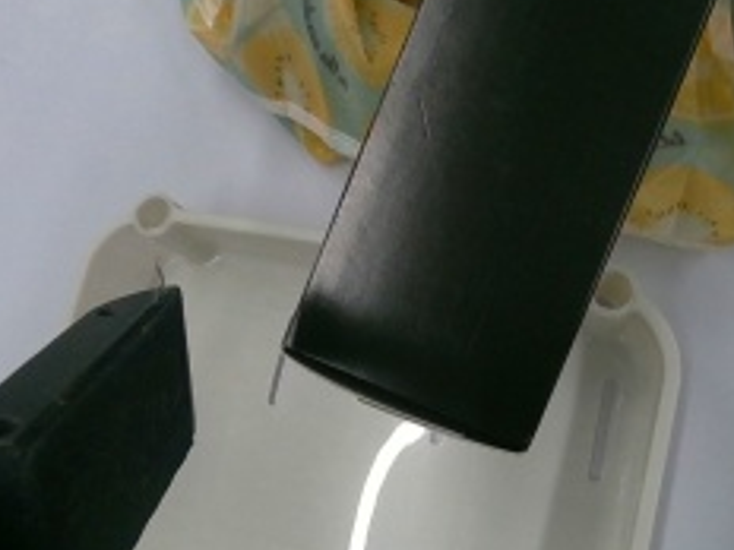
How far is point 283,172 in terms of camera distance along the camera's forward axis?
28.5cm

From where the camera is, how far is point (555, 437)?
23.2 cm

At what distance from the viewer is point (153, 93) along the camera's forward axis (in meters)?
0.31

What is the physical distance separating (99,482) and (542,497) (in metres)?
0.18

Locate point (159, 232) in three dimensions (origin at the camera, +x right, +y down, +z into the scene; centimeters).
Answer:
(-7.4, -1.5, 25.1)

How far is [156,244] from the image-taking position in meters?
0.27

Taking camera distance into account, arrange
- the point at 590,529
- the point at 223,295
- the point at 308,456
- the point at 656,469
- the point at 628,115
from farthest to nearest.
the point at 223,295, the point at 308,456, the point at 590,529, the point at 656,469, the point at 628,115

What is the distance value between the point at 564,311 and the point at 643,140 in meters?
0.02

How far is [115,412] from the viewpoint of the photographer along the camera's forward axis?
3.04 inches

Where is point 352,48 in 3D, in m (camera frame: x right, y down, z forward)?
(-0.004, -0.067, 0.206)

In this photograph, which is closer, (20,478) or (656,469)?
(20,478)

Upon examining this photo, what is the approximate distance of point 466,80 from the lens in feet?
0.29

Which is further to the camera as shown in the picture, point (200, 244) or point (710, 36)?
point (200, 244)

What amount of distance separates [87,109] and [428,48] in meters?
0.27

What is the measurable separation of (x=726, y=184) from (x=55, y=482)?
20.9 centimetres

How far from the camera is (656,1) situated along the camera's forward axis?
0.09 metres

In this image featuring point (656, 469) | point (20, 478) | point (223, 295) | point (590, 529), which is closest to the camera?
point (20, 478)

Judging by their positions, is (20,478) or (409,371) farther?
(409,371)

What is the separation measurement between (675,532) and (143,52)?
292 millimetres

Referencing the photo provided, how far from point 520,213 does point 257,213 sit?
20.7 cm

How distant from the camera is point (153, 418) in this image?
8.6cm

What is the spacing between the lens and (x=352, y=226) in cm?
9.2

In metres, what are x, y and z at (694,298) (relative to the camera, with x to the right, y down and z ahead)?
(0.114, 0.008, 0.232)
